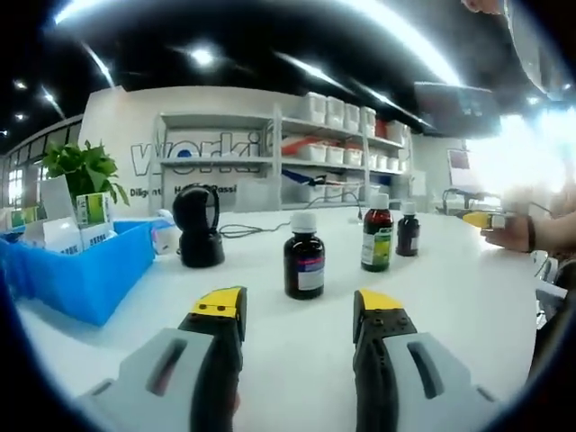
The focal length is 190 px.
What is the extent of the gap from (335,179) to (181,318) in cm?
304.0

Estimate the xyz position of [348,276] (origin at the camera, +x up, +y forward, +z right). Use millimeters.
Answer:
(-94, 253, 80)

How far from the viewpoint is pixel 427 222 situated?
656 mm

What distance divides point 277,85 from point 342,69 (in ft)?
4.129

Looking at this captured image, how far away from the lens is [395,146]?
3.072 meters

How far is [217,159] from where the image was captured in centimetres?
203.6

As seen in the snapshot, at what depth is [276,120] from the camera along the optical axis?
7.075ft

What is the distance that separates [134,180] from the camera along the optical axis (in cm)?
193.3

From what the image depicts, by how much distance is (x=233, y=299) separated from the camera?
94 millimetres

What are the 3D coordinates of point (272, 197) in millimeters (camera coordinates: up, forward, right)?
(149, 2071, -222)

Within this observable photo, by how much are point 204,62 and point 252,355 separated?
313.5cm

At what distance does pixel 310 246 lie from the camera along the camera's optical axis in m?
0.201

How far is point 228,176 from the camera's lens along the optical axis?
2.551 meters

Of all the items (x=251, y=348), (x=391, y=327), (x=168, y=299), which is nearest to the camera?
(x=391, y=327)

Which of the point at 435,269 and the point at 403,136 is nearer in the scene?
the point at 435,269

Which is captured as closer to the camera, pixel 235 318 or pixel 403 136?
pixel 235 318

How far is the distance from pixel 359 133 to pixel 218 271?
9.702 feet
